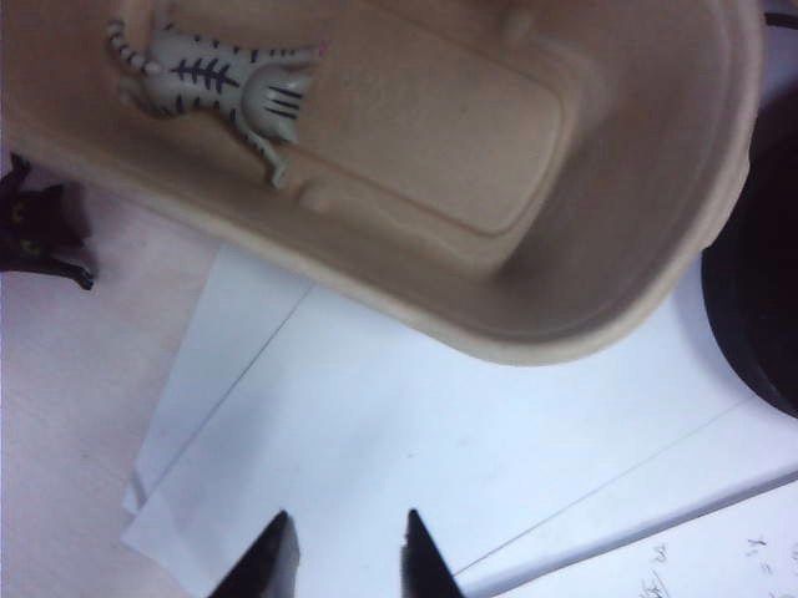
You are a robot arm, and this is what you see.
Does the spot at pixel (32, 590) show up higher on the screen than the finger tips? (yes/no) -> no
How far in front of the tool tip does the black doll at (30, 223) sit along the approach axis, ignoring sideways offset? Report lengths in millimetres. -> 92 millimetres
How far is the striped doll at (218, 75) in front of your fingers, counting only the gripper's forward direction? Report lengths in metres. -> 0.11 metres
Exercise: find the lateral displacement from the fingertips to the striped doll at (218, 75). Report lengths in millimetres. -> left 46 millimetres
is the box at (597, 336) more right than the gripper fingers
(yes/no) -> yes
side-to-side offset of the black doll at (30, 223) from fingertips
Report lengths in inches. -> left 4 inches
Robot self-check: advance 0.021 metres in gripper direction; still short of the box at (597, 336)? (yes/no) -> yes
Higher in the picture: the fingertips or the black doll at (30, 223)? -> the black doll at (30, 223)
